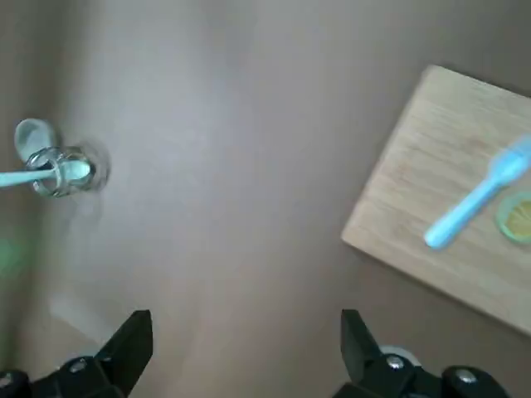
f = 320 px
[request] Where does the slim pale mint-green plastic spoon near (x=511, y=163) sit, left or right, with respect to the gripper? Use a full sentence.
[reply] With the gripper as reference, the slim pale mint-green plastic spoon near (x=511, y=163) sits to the right.
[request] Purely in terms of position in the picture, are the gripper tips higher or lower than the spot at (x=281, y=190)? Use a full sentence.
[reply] In the picture, the gripper tips appear lower than the spot at (x=281, y=190).
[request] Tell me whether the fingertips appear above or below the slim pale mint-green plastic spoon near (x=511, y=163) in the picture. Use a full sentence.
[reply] In the picture, the fingertips are below the slim pale mint-green plastic spoon near (x=511, y=163).
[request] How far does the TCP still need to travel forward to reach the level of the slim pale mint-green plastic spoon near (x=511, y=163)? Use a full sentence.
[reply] The slim pale mint-green plastic spoon near (x=511, y=163) lies ahead of the gripper tips, along the gripper axis, by 20.5 centimetres.
